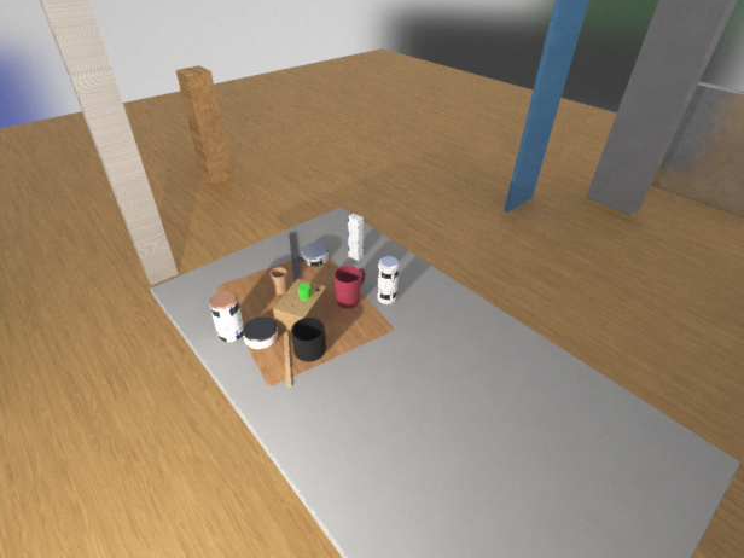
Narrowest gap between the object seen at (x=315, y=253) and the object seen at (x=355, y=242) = 6 cm
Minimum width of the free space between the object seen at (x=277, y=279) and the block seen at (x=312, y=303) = 4 cm
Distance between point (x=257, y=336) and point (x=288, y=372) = 12 cm
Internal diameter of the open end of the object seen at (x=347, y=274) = 7 cm
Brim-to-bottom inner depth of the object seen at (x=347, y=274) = 10 cm
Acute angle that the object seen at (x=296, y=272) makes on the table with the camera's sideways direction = 79 deg
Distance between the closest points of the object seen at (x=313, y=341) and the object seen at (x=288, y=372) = 1 cm
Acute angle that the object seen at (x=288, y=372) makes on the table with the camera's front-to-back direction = 12 deg
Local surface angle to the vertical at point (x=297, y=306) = 89 deg
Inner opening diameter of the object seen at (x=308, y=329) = 7 cm
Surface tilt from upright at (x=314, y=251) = 88 deg
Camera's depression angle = 40 deg
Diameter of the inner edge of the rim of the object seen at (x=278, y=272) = 4 cm
